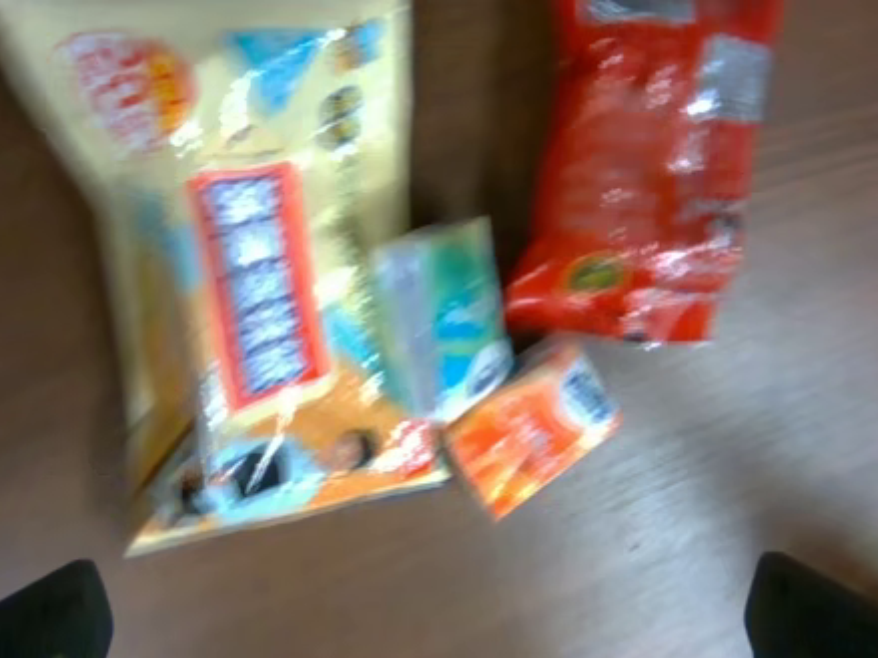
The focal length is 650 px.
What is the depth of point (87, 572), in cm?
9.0
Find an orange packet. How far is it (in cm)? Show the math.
Pixel: (548, 418)
Edges: (464, 477), (596, 374)
Apparent size = √((596 - 464)² + (477 - 374)²) = 167 px
True size ≈ 7.4 cm
Distance = focal length · true size / apparent size = 650 · 7.4 / 167 = 28.8 cm
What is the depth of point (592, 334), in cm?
30.5
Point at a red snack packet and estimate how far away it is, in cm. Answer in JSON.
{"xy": [634, 257], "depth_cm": 28.4}
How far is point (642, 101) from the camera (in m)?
0.264
